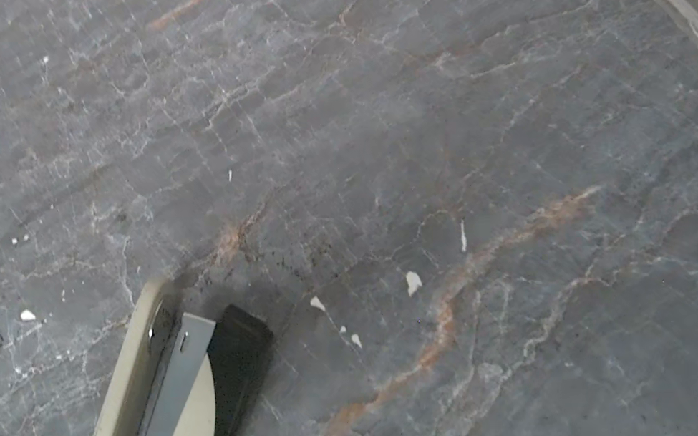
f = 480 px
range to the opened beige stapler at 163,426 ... 0.196 m
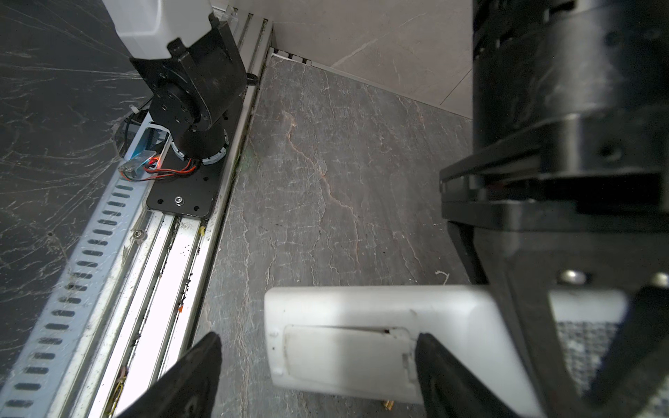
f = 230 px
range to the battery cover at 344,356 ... 0.108 m
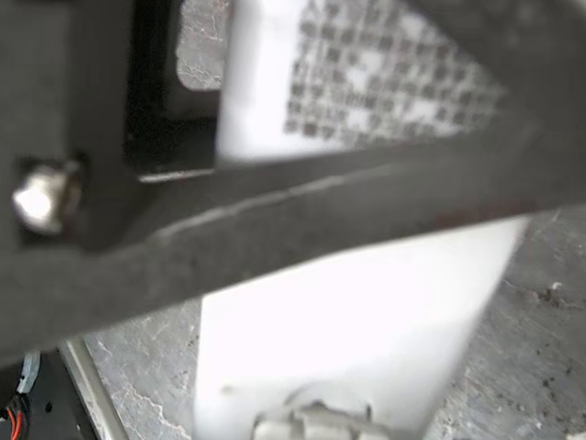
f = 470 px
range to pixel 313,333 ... 0.076 m
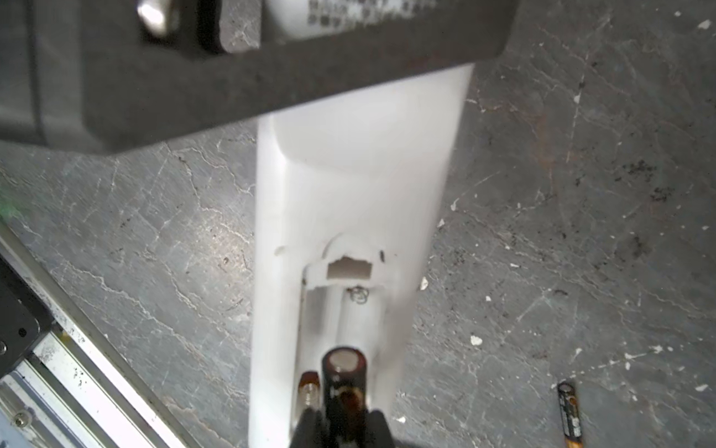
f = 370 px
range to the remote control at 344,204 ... 0.088 m
